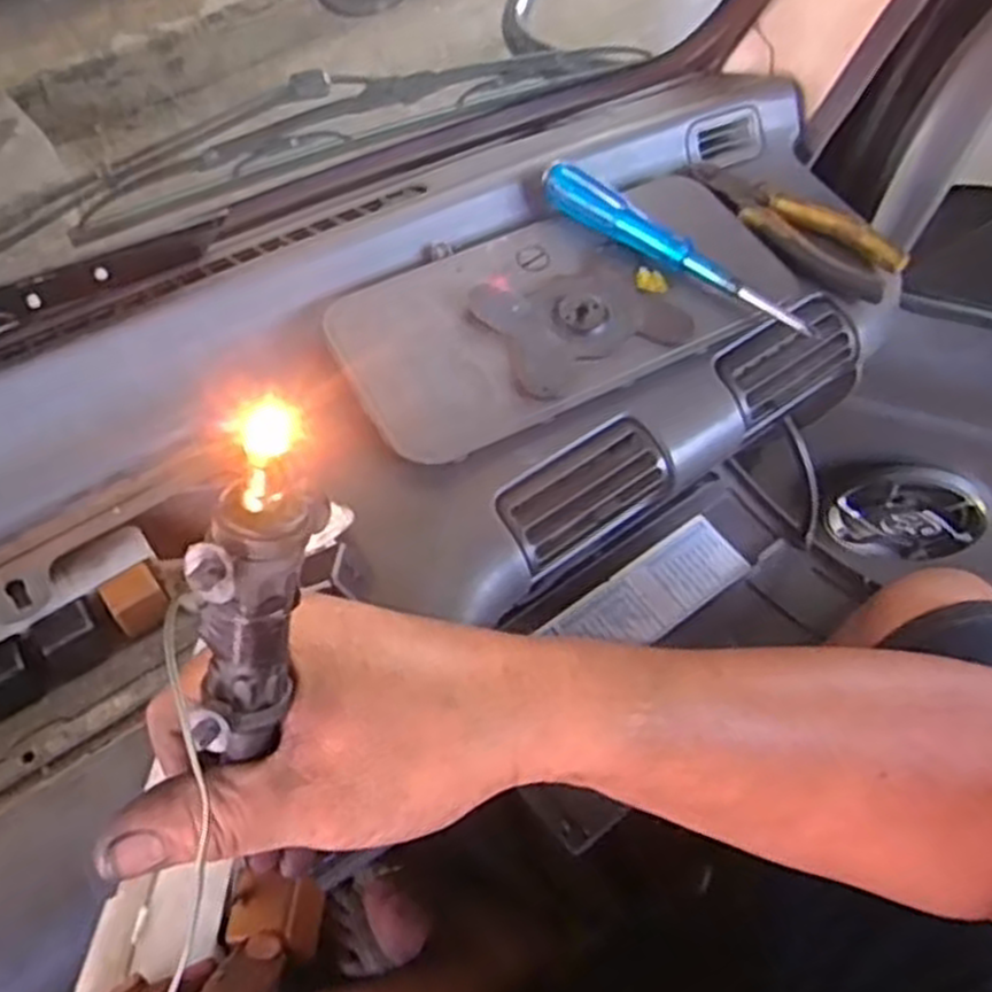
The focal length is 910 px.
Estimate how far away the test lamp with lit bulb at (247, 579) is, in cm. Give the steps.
Edges: (284, 399), (213, 754)
Actual size parallel to the image plane ≈ 9.5 cm
Apparent size = √((284 − 213)² + (754 − 399)²) = 362 px
Distance from the camera = focal length × actual size / apparent size = 910 × 9.5 / 362 = 23.9 cm
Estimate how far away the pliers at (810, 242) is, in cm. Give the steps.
Edges: (692, 165), (889, 284)
Actual size parallel to the image plane ≈ 15.5 cm
Apparent size = √((889 − 692)² + (284 − 165)²) = 230 px
Distance from the camera = focal length × actual size / apparent size = 910 × 15.5 / 230 = 61.3 cm
